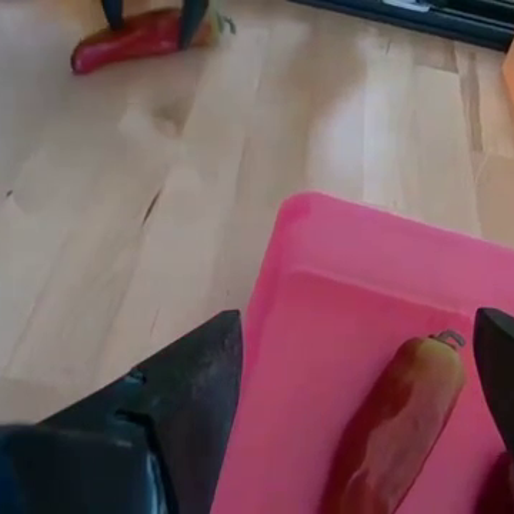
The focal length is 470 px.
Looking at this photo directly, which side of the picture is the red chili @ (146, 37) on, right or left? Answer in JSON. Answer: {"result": "left"}
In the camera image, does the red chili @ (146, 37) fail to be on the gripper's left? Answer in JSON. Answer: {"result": "no"}
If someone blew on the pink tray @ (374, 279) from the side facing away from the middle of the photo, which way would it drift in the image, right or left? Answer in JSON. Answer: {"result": "left"}
